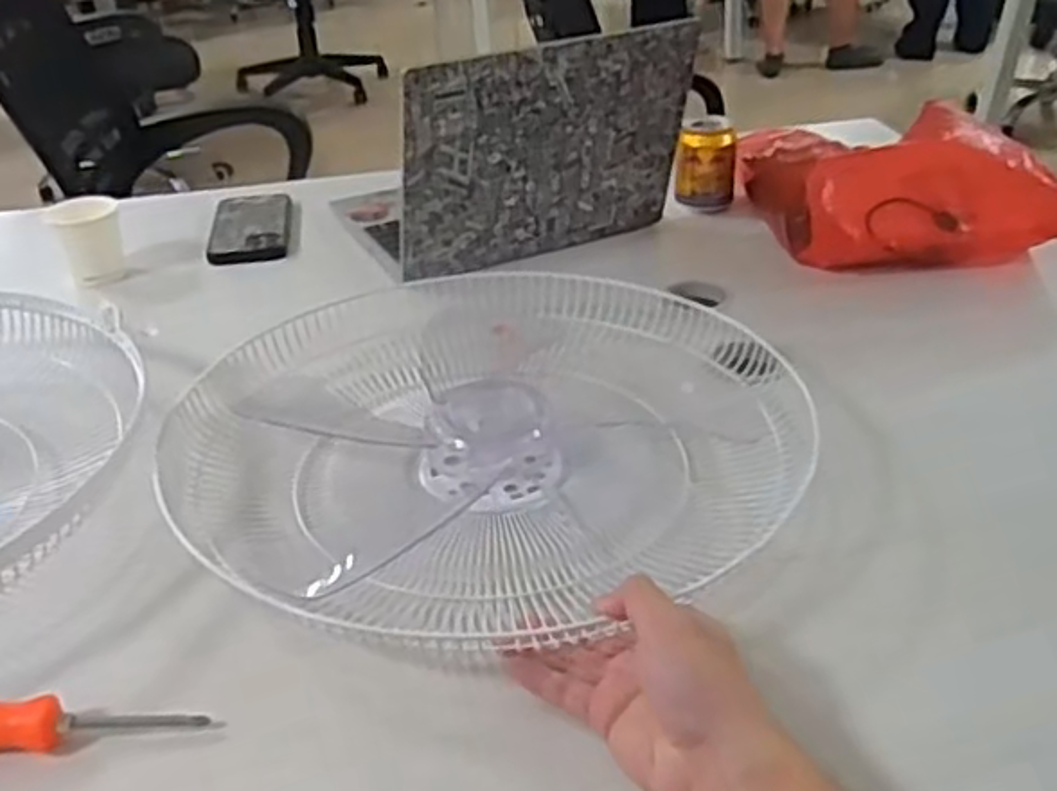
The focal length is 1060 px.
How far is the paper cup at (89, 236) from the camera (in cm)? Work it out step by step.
Edge pixels: (84, 196), (84, 286)
Physical size ≈ 9.0 cm
Size in the image = 286 − 196 = 90 px
Depth = focal length × physical size / size in the image = 1060 × 9.0 / 90 = 106.0 cm
